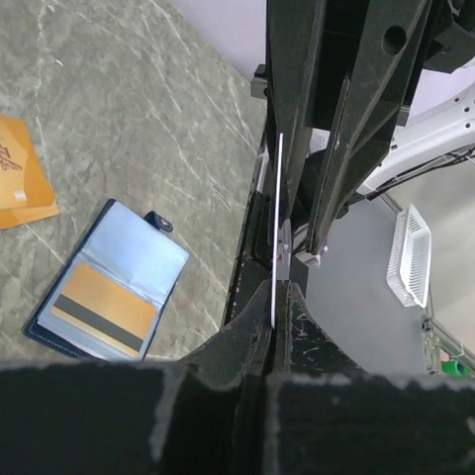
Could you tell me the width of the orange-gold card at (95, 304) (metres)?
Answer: 0.051 metres
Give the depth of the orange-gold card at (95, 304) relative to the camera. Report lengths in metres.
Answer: 0.377 metres
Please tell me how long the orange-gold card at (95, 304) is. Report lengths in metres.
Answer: 0.087 metres
